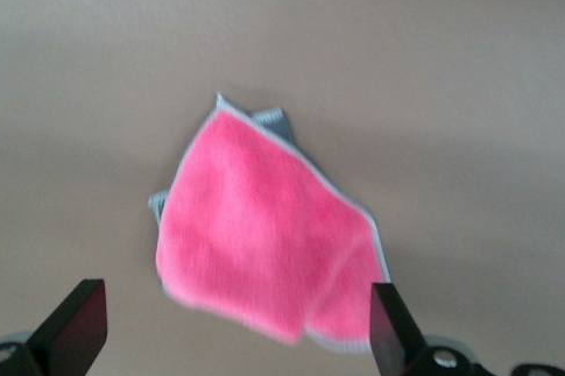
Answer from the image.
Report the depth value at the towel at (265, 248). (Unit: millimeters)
Looks like 276 millimeters.

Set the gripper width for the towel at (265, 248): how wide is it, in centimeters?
roughly 11.2 centimeters

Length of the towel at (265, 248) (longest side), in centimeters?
It's 15.8 centimeters long.

